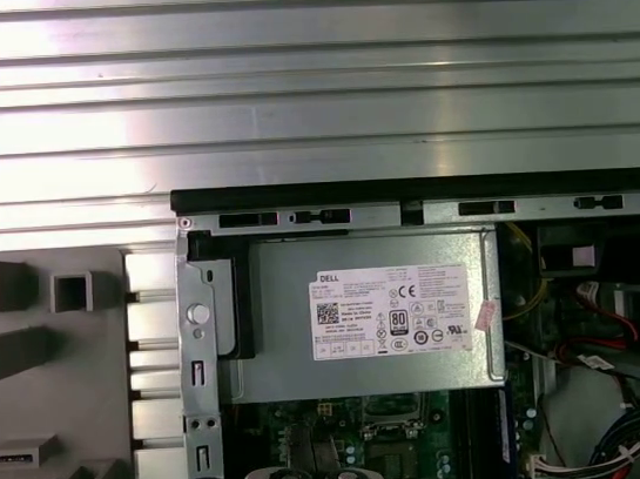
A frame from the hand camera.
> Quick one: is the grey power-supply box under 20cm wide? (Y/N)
Y
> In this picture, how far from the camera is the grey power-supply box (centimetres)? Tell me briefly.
About 22.5cm from the camera.
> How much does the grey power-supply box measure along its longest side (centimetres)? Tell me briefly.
11.1cm, roughly.
